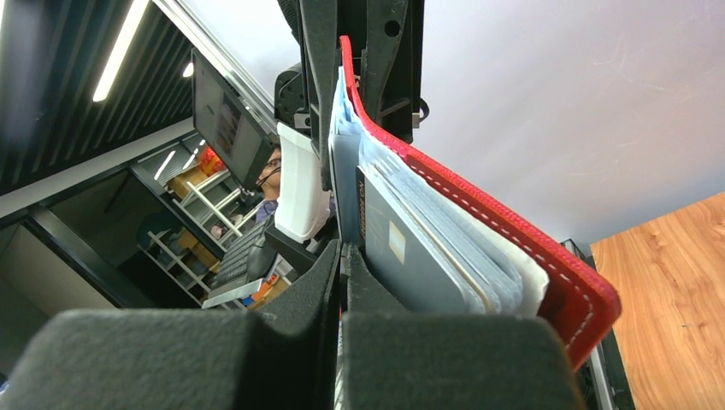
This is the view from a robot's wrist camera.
the red cover @ (522, 243) distance (gripper tips) (mm): 84
